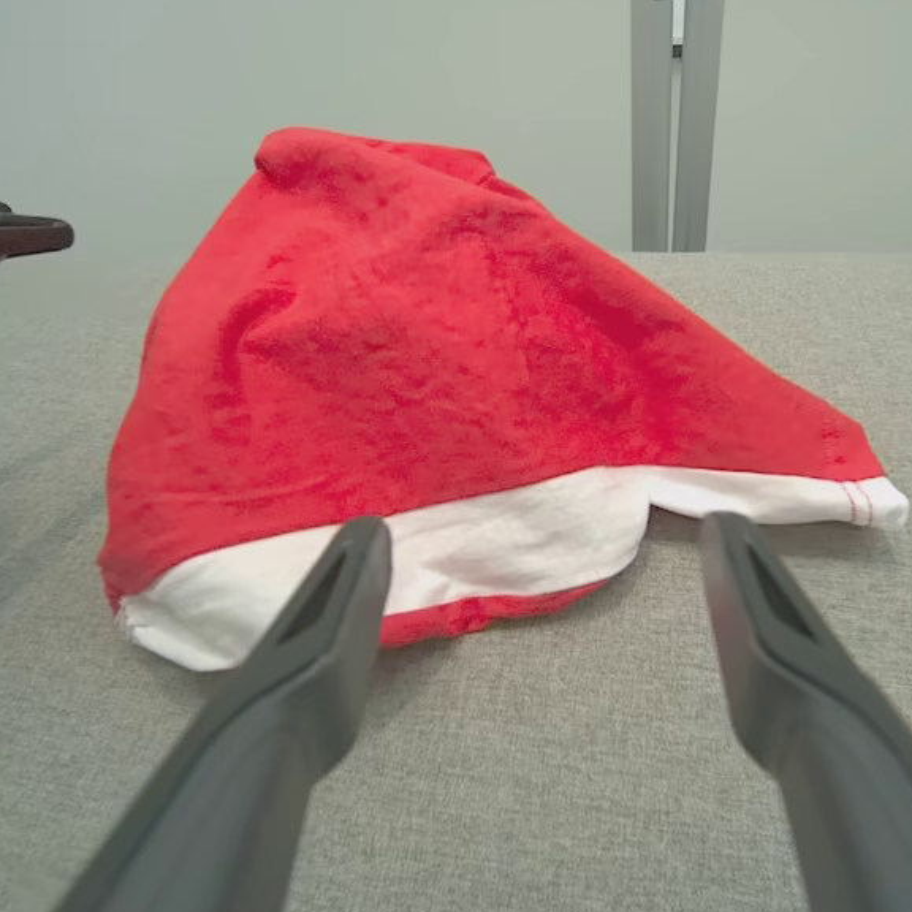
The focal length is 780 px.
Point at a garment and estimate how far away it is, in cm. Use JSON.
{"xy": [423, 364], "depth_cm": 24.5}
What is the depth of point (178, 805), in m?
0.065
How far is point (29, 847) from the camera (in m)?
0.220
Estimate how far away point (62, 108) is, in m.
0.812
